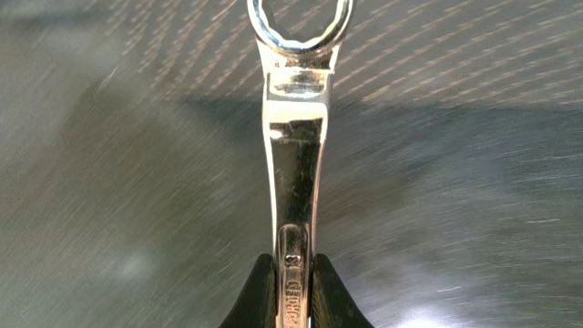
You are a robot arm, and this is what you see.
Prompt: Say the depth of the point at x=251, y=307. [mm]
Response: ~68 mm

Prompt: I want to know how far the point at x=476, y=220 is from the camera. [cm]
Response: ~26.1 cm

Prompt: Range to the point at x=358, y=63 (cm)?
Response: ~27.8 cm

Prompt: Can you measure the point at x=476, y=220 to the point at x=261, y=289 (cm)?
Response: ~25.7 cm

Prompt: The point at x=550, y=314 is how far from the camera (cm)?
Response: ~22.9 cm

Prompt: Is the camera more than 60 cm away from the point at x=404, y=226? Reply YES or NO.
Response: NO

